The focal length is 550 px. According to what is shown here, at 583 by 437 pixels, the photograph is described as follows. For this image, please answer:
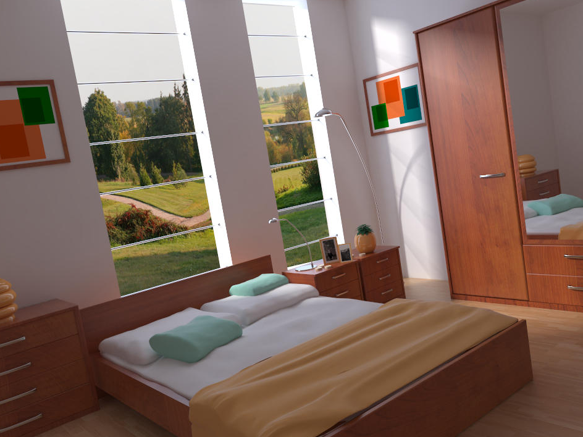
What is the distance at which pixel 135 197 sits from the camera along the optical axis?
19.3ft

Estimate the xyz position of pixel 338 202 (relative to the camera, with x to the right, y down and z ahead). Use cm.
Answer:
(42, -15, 489)

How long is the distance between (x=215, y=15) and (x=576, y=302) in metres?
3.22

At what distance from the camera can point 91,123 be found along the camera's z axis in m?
5.63

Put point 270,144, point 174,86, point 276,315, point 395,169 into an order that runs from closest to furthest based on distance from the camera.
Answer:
point 276,315 → point 395,169 → point 174,86 → point 270,144

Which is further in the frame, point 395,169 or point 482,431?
point 395,169

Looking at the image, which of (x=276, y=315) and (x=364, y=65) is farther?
(x=364, y=65)

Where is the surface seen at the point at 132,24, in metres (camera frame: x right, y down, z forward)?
(-1.70, -2.08, 5.88)

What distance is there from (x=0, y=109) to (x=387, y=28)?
3.09 meters

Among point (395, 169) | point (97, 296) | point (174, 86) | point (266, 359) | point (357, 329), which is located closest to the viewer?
point (266, 359)

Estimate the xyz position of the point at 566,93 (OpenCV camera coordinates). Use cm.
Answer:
(161, -73, 322)

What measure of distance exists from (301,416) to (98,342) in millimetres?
1843

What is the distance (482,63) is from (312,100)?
1688mm

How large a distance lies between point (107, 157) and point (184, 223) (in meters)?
1.10

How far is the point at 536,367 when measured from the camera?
8.95ft

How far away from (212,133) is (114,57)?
235 centimetres

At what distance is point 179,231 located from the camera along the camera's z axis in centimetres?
614

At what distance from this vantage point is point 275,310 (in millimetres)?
3399

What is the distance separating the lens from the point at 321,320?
10.1ft

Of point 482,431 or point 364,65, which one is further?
point 364,65

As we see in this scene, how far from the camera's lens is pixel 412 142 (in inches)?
186

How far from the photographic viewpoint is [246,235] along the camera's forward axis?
4.27 meters

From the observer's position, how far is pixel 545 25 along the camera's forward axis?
3235 mm
